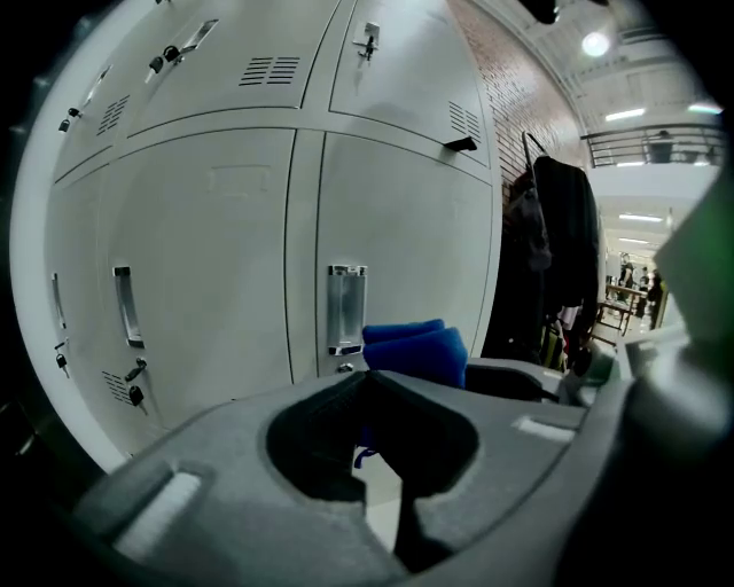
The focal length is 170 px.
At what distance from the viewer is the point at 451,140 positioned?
18.9cm

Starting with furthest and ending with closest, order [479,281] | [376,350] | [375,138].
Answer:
[479,281] > [375,138] > [376,350]

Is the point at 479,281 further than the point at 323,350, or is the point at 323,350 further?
the point at 479,281

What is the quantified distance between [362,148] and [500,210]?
24.4 cm

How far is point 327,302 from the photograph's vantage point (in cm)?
18.6

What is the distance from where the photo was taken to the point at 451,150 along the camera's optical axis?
19.2cm

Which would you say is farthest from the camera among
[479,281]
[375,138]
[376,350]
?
[479,281]

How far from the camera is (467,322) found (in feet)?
0.84

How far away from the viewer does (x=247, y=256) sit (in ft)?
0.50

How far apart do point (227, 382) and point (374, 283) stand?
0.22m

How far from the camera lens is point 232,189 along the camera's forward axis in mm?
133

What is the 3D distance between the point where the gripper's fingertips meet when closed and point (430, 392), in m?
0.04

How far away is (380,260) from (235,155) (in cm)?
19.7

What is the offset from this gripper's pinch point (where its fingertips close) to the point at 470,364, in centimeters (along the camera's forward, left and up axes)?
(1.4, -7.7, -0.7)

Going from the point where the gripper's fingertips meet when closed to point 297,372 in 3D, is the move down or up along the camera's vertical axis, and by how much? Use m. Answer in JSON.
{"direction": "down", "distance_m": 0.046}

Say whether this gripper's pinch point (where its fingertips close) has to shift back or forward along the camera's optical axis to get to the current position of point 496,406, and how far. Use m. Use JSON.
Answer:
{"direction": "back", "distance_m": 0.057}

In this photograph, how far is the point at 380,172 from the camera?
173 millimetres

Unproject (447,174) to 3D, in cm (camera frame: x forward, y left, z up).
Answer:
(19.7, -11.0, 15.8)

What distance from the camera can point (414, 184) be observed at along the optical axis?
18.7 cm

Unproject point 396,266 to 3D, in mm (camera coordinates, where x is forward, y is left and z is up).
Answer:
(201, -34, 29)

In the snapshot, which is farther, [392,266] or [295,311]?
[392,266]

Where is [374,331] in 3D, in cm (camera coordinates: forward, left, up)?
(13.8, -0.6, -3.3)

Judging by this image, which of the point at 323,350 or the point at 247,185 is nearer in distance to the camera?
the point at 247,185

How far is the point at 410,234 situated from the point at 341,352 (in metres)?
0.17

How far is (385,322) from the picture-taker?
0.695ft

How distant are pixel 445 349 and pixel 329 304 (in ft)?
0.41

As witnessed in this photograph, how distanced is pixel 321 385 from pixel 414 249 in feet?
0.58
